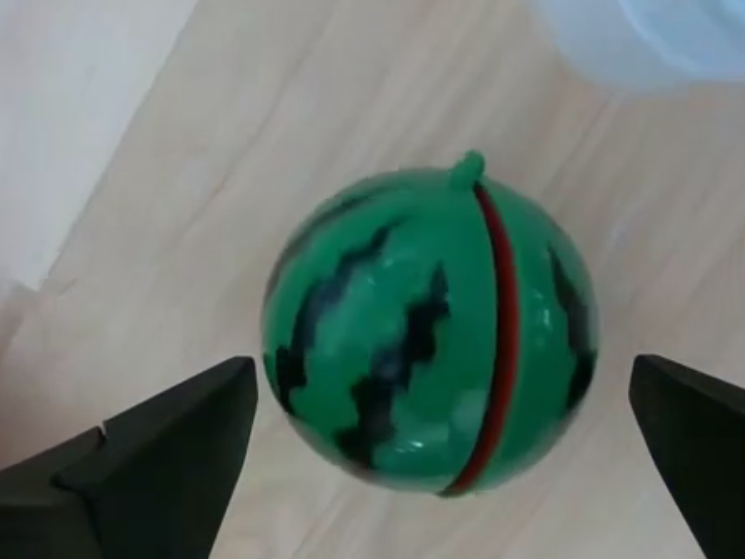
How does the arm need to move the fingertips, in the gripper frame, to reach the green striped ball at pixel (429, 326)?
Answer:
0.5 centimetres to the left, 2.0 centimetres up and 1.6 centimetres back.
